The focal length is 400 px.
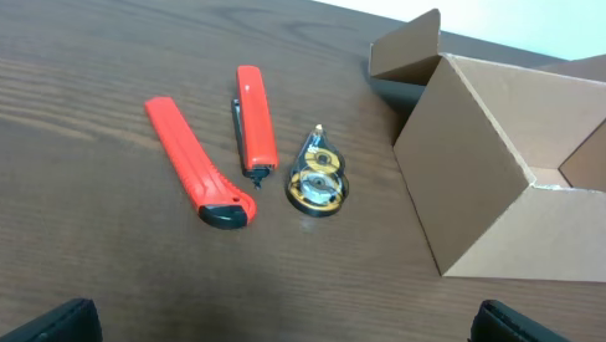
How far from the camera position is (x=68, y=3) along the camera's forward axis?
41.6 centimetres

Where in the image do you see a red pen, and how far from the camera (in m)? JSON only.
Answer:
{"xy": [252, 136], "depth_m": 0.293}

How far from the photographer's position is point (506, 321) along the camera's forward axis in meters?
0.084

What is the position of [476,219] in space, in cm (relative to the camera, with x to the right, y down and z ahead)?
(11.0, 3.1, 26.0)

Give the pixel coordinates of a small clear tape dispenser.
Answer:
(317, 182)

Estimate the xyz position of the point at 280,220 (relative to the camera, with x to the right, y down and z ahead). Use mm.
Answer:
(-17, 36, 287)

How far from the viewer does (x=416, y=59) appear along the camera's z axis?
0.341 m

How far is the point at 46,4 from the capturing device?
404 millimetres

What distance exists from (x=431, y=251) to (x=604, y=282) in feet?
0.482

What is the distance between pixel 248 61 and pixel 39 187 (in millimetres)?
240

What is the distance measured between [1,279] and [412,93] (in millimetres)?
409

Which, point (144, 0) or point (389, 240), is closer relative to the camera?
point (389, 240)

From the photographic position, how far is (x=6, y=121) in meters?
0.285

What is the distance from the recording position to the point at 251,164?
0.932ft

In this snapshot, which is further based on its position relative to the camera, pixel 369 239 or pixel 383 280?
pixel 369 239

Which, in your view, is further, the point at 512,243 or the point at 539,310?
the point at 539,310

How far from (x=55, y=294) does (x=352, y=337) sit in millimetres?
170

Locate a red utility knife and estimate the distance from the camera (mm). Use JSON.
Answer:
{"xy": [199, 177], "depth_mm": 275}

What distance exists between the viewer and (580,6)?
0.609 metres

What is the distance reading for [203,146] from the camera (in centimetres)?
31.9
